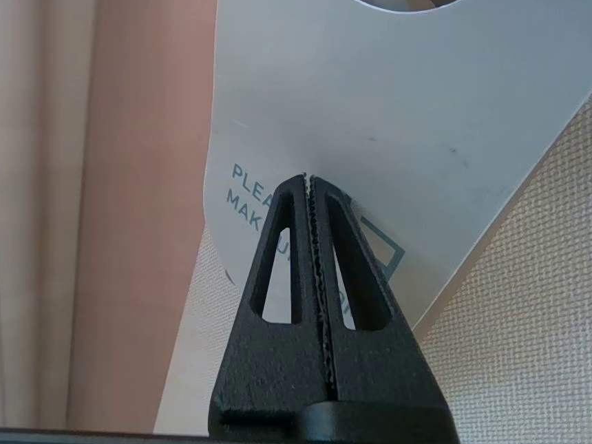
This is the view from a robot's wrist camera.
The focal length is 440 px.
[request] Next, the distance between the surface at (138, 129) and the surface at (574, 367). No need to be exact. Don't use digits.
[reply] Forty centimetres
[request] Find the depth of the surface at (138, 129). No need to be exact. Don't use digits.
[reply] Forty-two centimetres
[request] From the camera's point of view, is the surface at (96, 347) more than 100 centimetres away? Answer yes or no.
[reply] No
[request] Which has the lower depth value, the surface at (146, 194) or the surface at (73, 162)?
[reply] The surface at (146, 194)
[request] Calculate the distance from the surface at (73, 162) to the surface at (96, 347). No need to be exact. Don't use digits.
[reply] Twenty-eight centimetres
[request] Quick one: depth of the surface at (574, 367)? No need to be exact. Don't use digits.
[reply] Twelve centimetres
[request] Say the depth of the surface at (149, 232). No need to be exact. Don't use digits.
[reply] Forty-five centimetres
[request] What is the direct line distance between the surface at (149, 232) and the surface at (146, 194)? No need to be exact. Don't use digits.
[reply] Four centimetres
